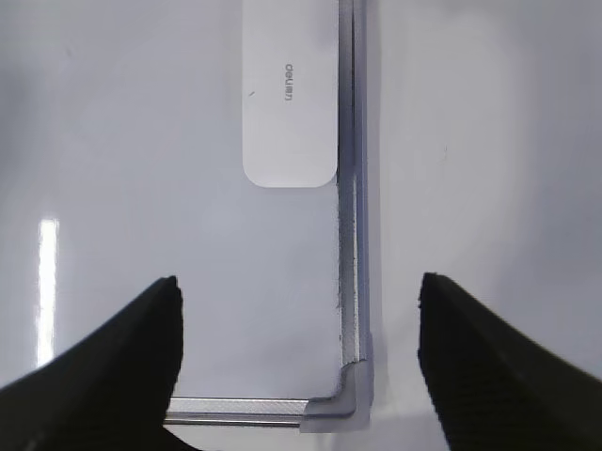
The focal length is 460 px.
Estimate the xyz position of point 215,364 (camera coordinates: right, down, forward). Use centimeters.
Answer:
(-6.2, 11.1, 32.9)

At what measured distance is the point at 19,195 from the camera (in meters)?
0.339

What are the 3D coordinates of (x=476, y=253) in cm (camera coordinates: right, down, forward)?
(12.0, 3.1, 32.2)

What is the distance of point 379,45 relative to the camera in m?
0.324

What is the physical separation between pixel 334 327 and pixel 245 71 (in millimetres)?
182

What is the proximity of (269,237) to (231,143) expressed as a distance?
0.072 meters

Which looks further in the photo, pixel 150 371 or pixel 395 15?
pixel 395 15

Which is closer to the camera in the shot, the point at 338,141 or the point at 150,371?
the point at 150,371

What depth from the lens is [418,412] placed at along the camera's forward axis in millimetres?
327

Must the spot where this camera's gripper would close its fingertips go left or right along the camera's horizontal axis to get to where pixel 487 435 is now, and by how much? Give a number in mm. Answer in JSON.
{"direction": "right", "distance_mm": 34}

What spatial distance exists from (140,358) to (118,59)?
0.958ft

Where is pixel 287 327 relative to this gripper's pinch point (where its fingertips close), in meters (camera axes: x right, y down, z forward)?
(-0.010, 0.058, 0.202)

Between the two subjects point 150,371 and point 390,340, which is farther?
point 390,340

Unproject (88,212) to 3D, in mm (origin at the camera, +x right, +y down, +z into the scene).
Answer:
(-155, 3, 335)

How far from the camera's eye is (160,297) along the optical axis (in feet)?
0.341

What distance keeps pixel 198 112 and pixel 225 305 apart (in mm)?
139

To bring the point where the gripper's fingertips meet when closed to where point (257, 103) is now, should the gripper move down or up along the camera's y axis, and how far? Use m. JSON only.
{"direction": "up", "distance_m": 0.094}

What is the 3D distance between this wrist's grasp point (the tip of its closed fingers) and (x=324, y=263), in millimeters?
198

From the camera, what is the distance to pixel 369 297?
0.329 m

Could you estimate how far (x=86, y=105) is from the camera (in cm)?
33.4

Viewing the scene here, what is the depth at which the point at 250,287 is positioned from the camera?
32.7 centimetres

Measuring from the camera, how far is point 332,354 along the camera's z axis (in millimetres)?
319

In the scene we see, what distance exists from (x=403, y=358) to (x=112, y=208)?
234mm

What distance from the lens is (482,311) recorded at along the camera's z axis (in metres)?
0.097

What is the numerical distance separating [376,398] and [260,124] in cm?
20.8
